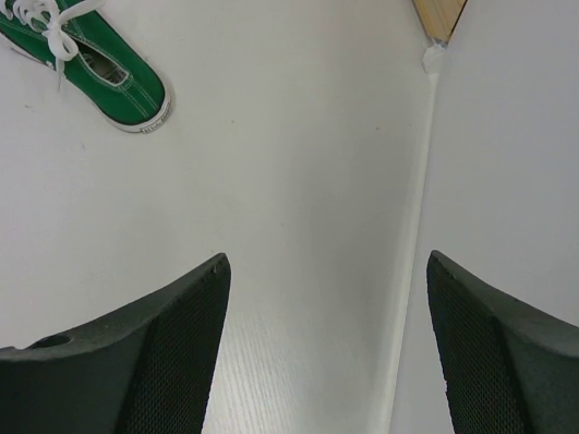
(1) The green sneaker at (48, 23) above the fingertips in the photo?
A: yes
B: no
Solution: A
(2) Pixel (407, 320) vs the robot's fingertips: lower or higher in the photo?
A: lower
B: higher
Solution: A
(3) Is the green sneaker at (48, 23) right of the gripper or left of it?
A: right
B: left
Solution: B
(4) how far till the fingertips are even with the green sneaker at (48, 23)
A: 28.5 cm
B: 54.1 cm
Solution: A
